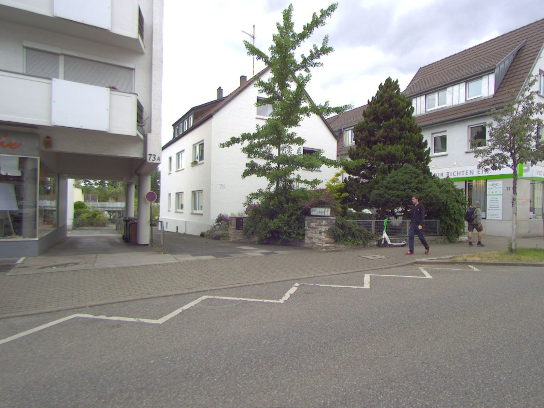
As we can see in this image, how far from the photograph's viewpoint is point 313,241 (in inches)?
455

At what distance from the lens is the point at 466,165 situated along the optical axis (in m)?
19.4

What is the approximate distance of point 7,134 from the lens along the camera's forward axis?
918cm

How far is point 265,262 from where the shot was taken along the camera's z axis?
28.8 feet

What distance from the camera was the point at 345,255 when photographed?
9946 millimetres

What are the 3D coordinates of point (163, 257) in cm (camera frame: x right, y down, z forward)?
(-289, 137, 900)

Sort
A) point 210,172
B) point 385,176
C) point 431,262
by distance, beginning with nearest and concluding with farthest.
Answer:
point 431,262 → point 385,176 → point 210,172

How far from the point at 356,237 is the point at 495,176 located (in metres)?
11.3

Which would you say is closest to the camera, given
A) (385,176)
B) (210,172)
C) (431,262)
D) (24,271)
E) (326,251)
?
(24,271)

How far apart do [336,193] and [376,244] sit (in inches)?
246

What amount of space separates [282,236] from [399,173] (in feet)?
19.4

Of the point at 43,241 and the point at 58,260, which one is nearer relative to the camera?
the point at 58,260

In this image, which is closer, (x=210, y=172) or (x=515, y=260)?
(x=515, y=260)

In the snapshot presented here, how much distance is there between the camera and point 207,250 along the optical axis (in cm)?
1025

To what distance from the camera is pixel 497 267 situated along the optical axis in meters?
8.64

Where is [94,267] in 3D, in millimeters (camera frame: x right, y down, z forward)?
(-4063, 1392, 7758)

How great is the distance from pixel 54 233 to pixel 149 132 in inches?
291

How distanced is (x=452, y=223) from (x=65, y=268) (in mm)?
14462

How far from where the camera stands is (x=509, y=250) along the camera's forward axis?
423 inches

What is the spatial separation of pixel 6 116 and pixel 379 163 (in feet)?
44.9

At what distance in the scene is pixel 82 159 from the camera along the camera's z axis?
1505cm

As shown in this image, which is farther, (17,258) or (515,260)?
(515,260)

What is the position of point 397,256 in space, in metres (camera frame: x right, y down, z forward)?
(3.74, 1.49, 9.84)
